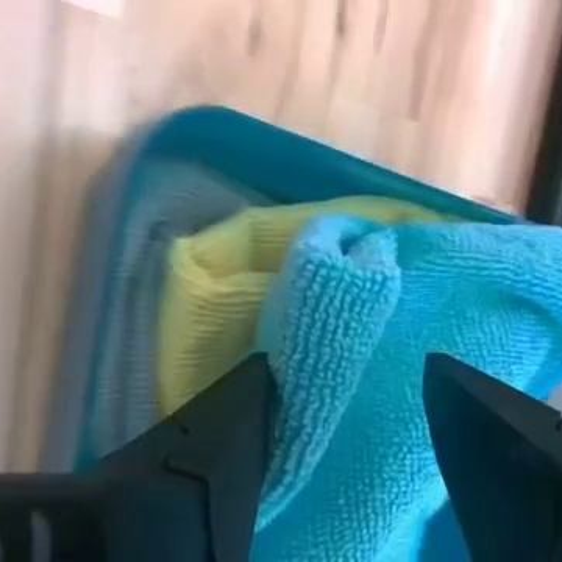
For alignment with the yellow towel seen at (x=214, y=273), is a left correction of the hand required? Yes.
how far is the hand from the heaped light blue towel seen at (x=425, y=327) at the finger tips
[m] 0.021 m, roughly.
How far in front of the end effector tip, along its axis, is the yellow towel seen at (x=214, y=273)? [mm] That'd be 7 mm.
